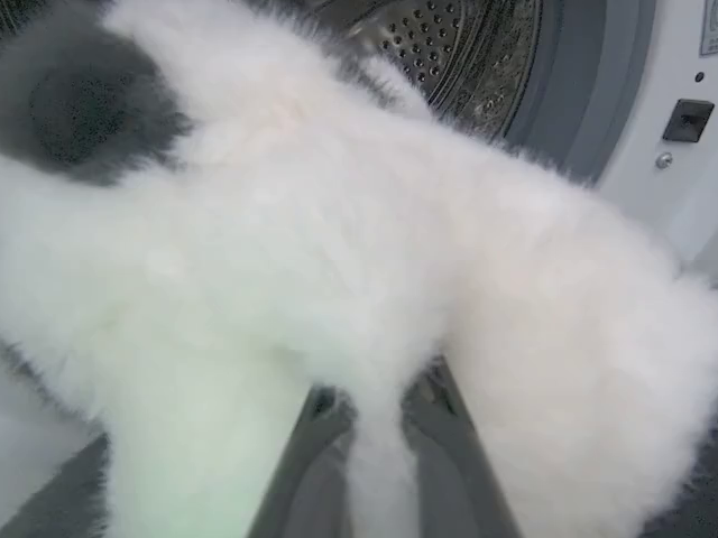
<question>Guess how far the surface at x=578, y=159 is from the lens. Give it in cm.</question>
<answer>About 30.7 centimeters.</answer>
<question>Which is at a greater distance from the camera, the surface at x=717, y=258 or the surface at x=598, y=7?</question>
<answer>I'd go with the surface at x=717, y=258.</answer>
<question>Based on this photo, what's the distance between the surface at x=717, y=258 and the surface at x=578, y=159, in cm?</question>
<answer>I'd say 12.0 centimeters.</answer>
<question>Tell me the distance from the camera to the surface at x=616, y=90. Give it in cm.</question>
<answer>Estimated at 28.5 centimeters.</answer>
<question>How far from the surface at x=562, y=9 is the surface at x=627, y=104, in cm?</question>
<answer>6.0 centimeters or so.</answer>
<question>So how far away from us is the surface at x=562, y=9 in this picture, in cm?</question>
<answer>Looks like 29.4 centimeters.</answer>
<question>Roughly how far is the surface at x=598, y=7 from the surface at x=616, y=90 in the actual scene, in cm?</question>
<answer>Around 4.0 centimeters, point to point.</answer>
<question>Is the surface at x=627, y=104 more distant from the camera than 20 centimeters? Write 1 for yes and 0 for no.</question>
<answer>1</answer>
